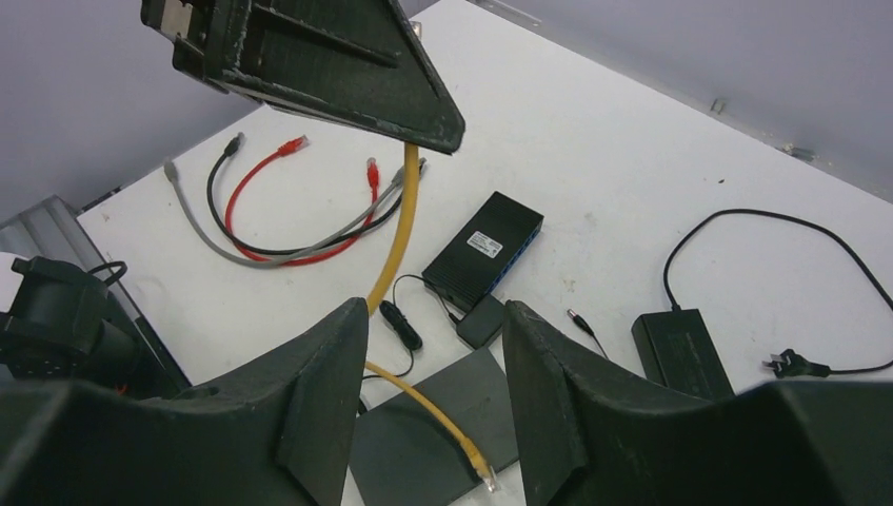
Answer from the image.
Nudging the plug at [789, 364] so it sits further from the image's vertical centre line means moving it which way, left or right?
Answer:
right
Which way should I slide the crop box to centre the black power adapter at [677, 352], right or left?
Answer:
right
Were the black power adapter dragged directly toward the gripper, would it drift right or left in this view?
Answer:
left
